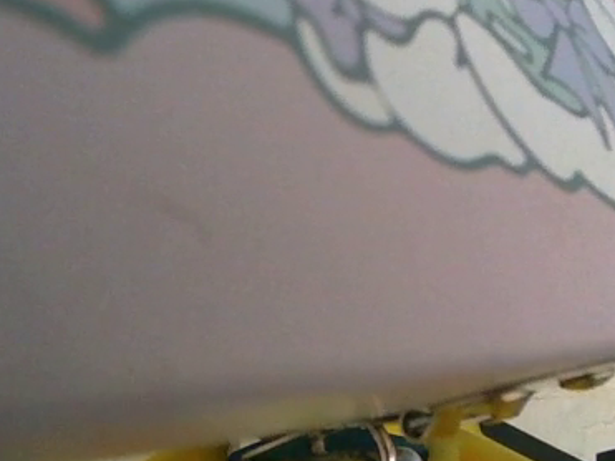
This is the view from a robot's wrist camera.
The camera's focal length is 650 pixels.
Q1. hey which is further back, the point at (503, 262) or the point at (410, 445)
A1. the point at (410, 445)

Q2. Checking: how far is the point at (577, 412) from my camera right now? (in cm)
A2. 28.9 centimeters

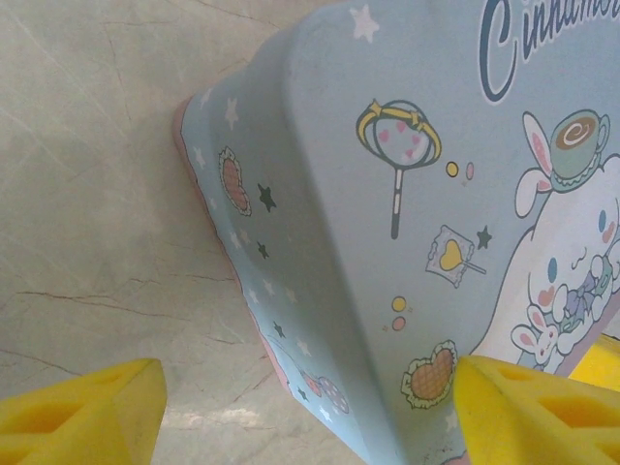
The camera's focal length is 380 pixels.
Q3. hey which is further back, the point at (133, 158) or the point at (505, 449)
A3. the point at (133, 158)

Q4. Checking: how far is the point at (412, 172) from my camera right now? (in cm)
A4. 7.5 centimeters

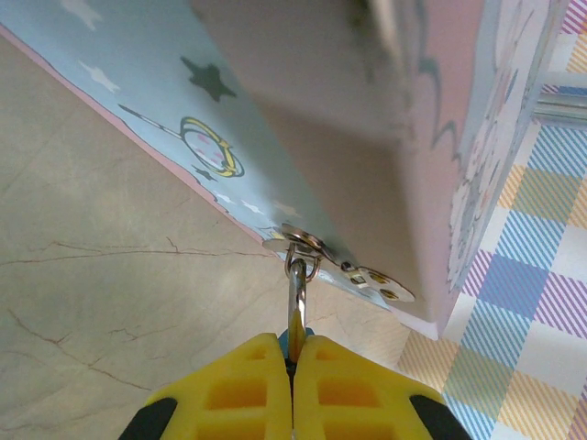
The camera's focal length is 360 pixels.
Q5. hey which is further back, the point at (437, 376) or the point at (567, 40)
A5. the point at (437, 376)

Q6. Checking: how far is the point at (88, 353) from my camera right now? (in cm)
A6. 9.8 centimeters

